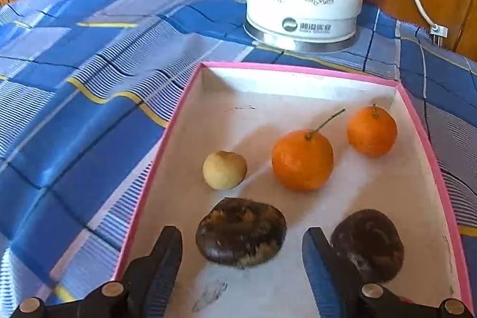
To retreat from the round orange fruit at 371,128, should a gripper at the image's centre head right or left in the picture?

left

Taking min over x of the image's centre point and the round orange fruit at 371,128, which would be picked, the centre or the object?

the centre

